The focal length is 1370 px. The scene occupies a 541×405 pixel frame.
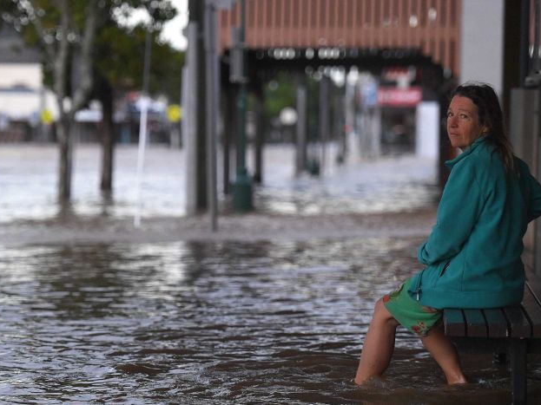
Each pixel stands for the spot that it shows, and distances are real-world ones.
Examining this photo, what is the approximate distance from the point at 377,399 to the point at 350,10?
687 inches

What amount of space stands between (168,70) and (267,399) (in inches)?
864

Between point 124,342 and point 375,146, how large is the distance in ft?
207

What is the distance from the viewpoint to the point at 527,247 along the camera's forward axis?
32.9ft

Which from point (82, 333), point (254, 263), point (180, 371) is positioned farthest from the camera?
point (254, 263)

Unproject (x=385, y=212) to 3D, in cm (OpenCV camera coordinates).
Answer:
(180, 15, 2158)

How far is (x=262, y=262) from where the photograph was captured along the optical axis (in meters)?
13.3

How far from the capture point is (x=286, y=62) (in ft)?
93.6

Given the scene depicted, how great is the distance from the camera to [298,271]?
12.5 meters

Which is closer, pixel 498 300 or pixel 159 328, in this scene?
pixel 498 300

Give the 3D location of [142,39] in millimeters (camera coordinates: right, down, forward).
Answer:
(-2406, -3077, 25871)

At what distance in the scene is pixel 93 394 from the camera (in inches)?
258

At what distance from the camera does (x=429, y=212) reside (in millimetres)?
21582

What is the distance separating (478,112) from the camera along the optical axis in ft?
19.9

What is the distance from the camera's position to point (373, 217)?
20159mm

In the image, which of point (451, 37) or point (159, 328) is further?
point (451, 37)

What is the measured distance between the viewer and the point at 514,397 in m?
6.07

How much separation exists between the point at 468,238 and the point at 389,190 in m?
24.0

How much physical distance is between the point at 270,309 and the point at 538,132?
2357 mm

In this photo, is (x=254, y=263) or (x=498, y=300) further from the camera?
(x=254, y=263)

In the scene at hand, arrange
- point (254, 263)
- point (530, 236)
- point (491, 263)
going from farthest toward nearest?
1. point (254, 263)
2. point (530, 236)
3. point (491, 263)

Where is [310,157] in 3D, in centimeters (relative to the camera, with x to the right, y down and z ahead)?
(135, -152, 4625)

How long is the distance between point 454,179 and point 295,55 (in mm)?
22162
